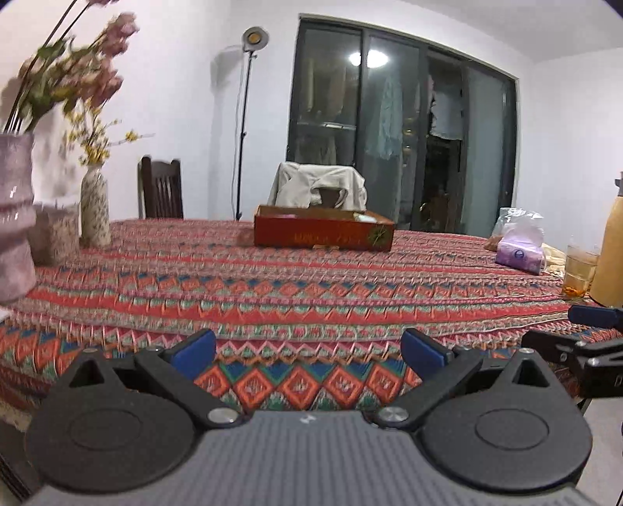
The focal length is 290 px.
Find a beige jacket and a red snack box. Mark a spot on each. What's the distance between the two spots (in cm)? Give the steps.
Beige jacket: pixel (317, 187), depth ≈ 159.0 cm
Red snack box: pixel (323, 232), depth ≈ 65.6 cm
Difference in the image plane ≈ 34.4 cm
Depth difference = 159.0 − 65.6 = 93.4 cm
Distance = √(difference in the image plane² + depth difference²) = √(34.4² + 93.4²) = 99.5 cm
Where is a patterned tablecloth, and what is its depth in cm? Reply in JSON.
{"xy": [296, 296], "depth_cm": 39.8}
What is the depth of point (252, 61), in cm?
188.0
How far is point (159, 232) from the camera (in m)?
0.715
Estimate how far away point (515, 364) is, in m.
0.073
